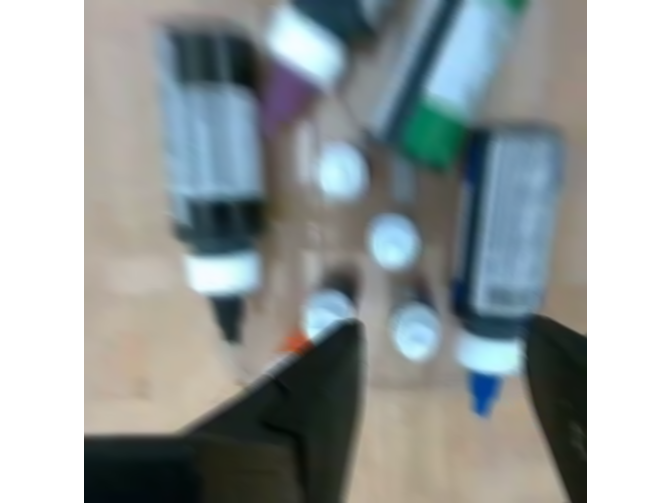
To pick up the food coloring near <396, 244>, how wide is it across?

18 mm

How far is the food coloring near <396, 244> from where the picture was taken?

176 mm

